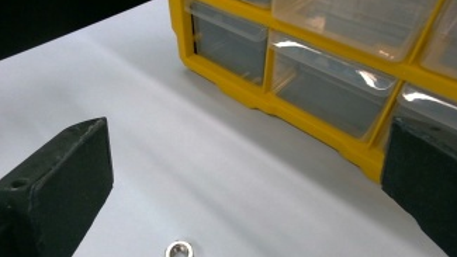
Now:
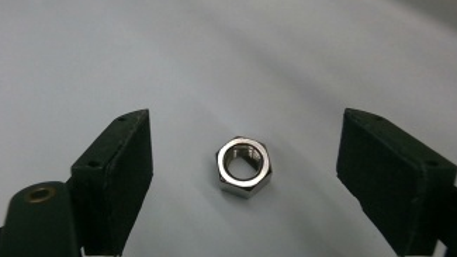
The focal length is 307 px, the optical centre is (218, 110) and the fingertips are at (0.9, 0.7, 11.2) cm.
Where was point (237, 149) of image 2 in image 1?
[176, 247]
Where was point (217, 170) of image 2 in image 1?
out of view
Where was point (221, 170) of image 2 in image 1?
out of view
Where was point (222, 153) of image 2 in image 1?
[168, 250]
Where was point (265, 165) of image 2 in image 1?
[190, 254]
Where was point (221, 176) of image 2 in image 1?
out of view
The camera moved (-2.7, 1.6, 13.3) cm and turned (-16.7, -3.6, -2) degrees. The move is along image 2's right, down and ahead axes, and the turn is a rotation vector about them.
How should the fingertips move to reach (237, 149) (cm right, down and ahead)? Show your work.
In image 1: (176, 247)
Lens distortion: small
Corrected for the turn = (176, 247) rotated by (16.7, 3.6, 2) degrees = (195, 148)
Parallax in x = 195 - 237 = -42 px
Pixels from centre = 195 - 218 = -23 px
Depth = (focal length * move right - pixels from centre * move ahead) / parallax = (307 * (-2.7) - (-23) * 13.3) / (-42) = (-828.9 - (-305.9)) / (-42) = -523 / (-42) = 12.5 cm
Right of the camera = (x - centre x) * depth / focal length = (237 - 218) * 12.5 / 307 = 0.8 cm
Down from the camera = (y - centre y) * depth / focal length = (149 - 110) * 12.5 / 307 = 1.6 cm
From the fingertips = (right, down, depth) - fingertips = (0.8, 1.6, 12.5) - (0.9, 0.7, 11.2) = (-0.1, 0.9, 1.3) cm
Would the fingertips close on that exact spot? maybe
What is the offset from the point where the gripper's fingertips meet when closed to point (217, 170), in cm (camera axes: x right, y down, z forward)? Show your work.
In image 1: out of view, so can't triangulate
Depth ~ 12.8 cm
Right of the camera = (x - centre x) * depth / focal length = (217 - 218) * 12.8 / 307 = 0.0 cm
Down from the camera = (y - centre y) * depth / focal length = (170 - 110) * 12.8 / 307 = 2.5 cm
From the fingertips = (right, down, depth) - fingertips = (0.0, 2.5, 12.8) - (0.9, 0.7, 11.2) = (-0.9, 1.8, 1.6) cm
Would the fingertips close on that exact spot? no
